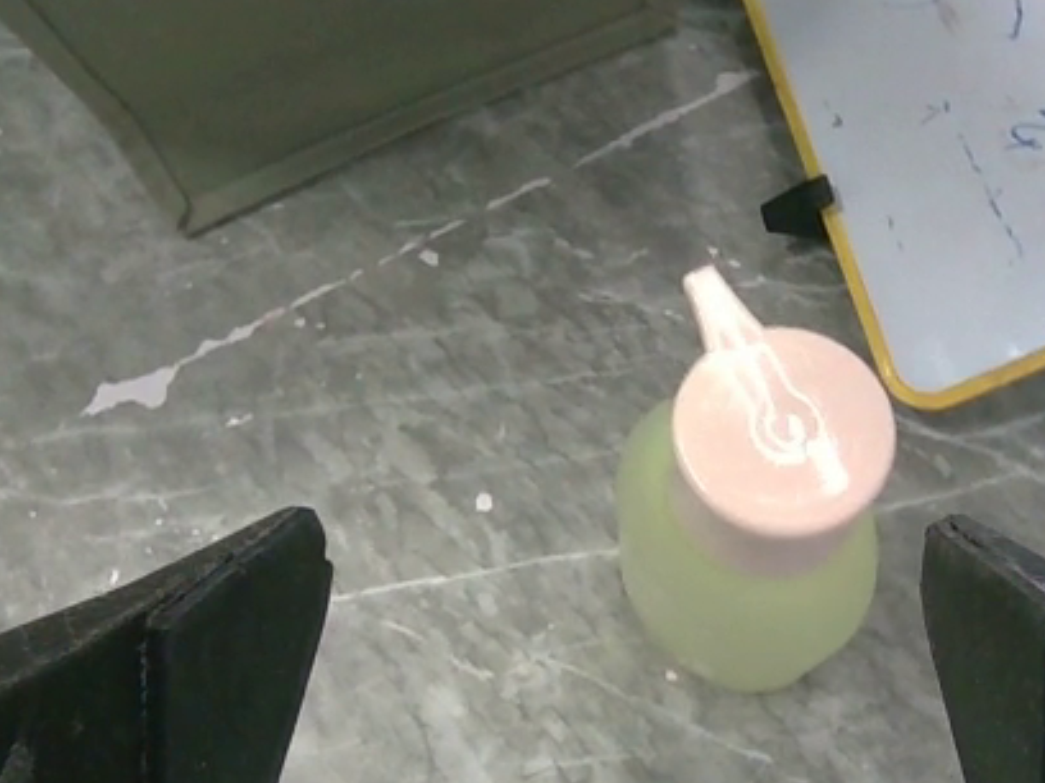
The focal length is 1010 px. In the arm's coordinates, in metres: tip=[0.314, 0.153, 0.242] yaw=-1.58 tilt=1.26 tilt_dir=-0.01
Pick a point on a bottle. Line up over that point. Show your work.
Bottle: at (754, 474)
Spot straight below the gripper: (639, 691)
Offset right in the picture ≈ 0.024 m
Offset up in the picture ≈ 0.026 m
Picture right, in the arm's axes = (cos(yaw), sin(yaw)) = (cos(-1.58), sin(-1.58)) = (-0.009, -1.000)
Picture up, in the arm's axes = (-sin(yaw), cos(yaw)) = (1.000, -0.009)
Move = offset right × picture right + offset up × picture up = 0.024 × (-0.009, -1.000) + 0.026 × (1.000, -0.009) = (0.026, -0.024) m
Goal = tip + move = (0.314, 0.153) + (0.026, -0.024) = (0.340, 0.129) m
Length of the move = √(0.026² + (-0.024)²) = 0.035 m
Lined up to begin with (within 0.02 m)? 0.035 ≥ 0.02, so no
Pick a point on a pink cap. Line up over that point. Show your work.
Pink cap: at (782, 418)
Spot straight below the gripper: (639, 691)
Offset right in the picture ≈ 0.030 m
Offset up in the picture ≈ 0.038 m
Picture right, in the arm's axes = (cos(yaw), sin(yaw)) = (cos(-1.58), sin(-1.58)) = (-0.009, -1.000)
Picture up, in the arm's axes = (-sin(yaw), cos(yaw)) = (1.000, -0.009)
Move = offset right × picture right + offset up × picture up = 0.030 × (-0.009, -1.000) + 0.038 × (1.000, -0.009) = (0.038, -0.030) m
Goal = tip + move = (0.314, 0.153) + (0.038, -0.030) = (0.352, 0.123) m
Length of the move = √(0.038² + (-0.030)²) = 0.048 m
Lined up to begin with (within 0.02 m)? 0.048 ≥ 0.02, so no
